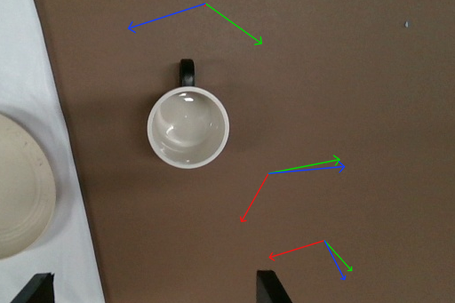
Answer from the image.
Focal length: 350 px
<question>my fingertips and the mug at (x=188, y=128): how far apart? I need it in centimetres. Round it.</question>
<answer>Around 33 cm.</answer>
